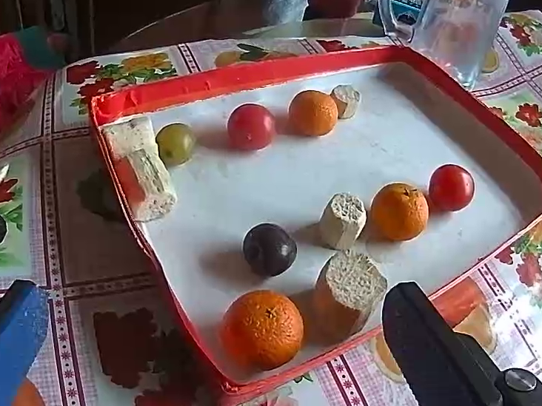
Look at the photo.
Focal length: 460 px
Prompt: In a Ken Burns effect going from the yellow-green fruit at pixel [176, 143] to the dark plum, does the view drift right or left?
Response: Right

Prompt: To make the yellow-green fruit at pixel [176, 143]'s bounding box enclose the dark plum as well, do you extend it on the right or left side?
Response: Right

